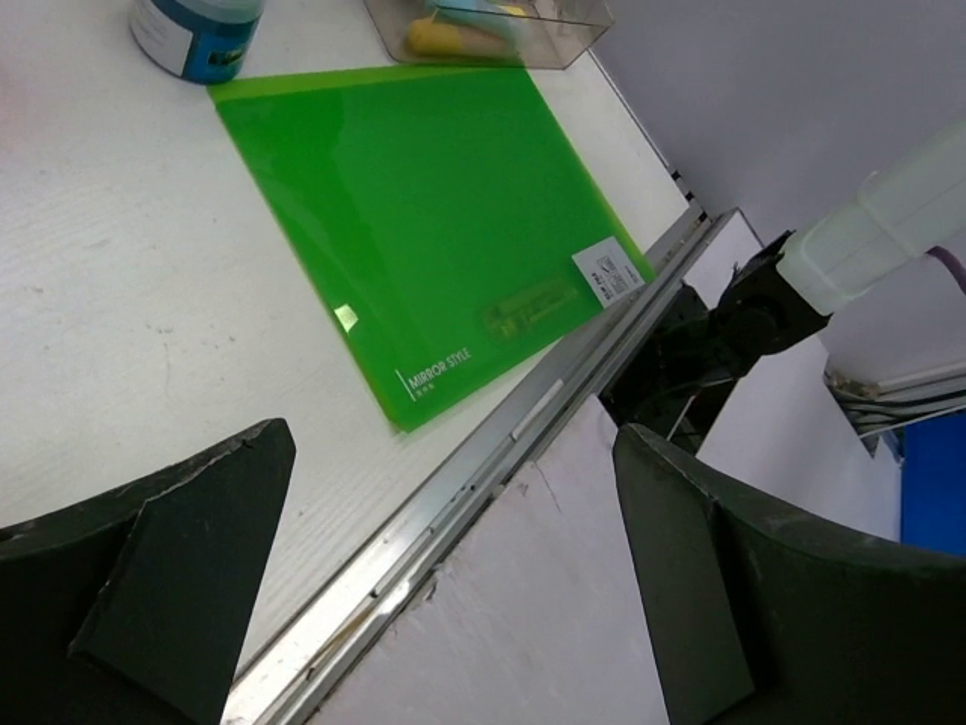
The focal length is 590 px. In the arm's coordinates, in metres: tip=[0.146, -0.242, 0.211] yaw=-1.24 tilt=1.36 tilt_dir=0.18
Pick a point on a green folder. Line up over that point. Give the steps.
Green folder: pixel (433, 200)
Where the gripper would land: (235, 532)
Gap right in the picture: about 0.099 m
Gap up in the picture: about 0.247 m
Picture right, in the arm's axes = (cos(yaw), sin(yaw)) = (cos(-1.24), sin(-1.24)) = (0.325, -0.946)
Picture up, in the arm's axes = (-sin(yaw), cos(yaw)) = (0.946, 0.325)
Move = gap right * picture right + gap up * picture up = 0.099 * (0.325, -0.946) + 0.247 * (0.946, 0.325) = (0.266, -0.013) m
Goal = tip + move = (0.146, -0.242) + (0.266, -0.013) = (0.412, -0.255) m
Distance to move = sqrt(0.266^2 + (-0.013)^2) = 0.266 m
Lined up already (within 0.02 m)? 0.266 >= 0.02, so no
